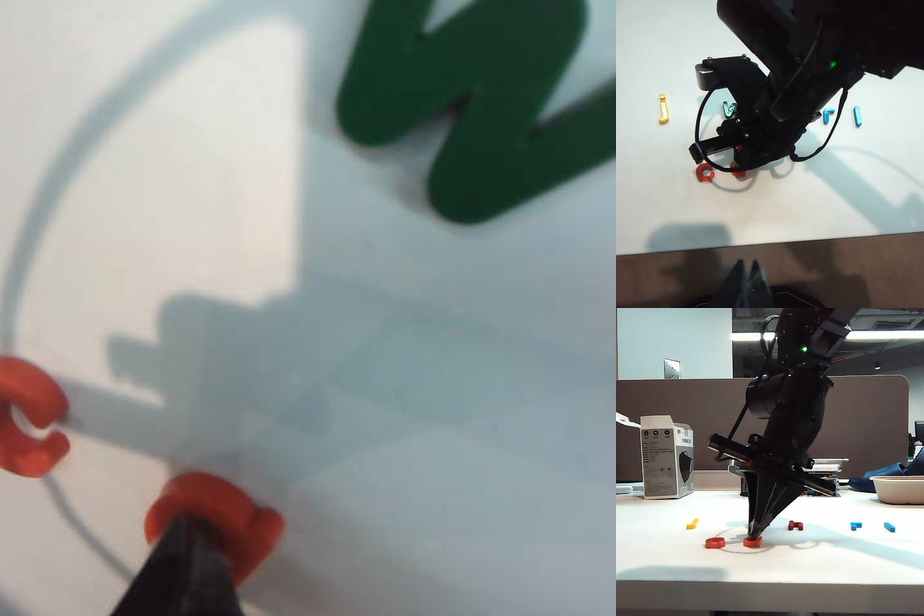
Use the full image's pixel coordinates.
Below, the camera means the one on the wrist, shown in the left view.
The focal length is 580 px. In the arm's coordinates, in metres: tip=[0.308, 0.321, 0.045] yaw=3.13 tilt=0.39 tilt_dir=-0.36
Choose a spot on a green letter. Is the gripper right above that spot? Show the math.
Green letter: at (481, 98)
Where the gripper would land: (211, 501)
Gap right in the image ≈ 0.033 m
Gap up in the image ≈ 0.068 m
Image right, in the arm's axes = (cos(yaw), sin(yaw)) = (cos(3.13), sin(3.13)) = (-1.000, 0.012)
Image up, in the arm's axes = (-sin(yaw), cos(yaw)) = (-0.012, -1.000)
Move = gap right × image right + gap up × image up = 0.033 × (-1.000, 0.012) + 0.068 × (-0.012, -1.000) = (-0.034, -0.068) m
New position = tip + move = (0.308, 0.321) + (-0.034, -0.068) = (0.274, 0.253) m
Distance to move = √((-0.034)² + (-0.068)²) = 0.076 m
Lined up (within 0.02 m)? 0.076 ≥ 0.02, so no
